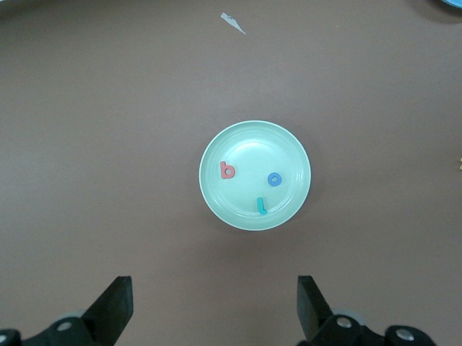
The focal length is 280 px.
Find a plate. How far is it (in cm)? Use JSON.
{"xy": [255, 169], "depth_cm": 51.5}
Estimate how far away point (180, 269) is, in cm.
55.1
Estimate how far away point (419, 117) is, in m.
0.493
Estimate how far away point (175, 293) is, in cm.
55.7
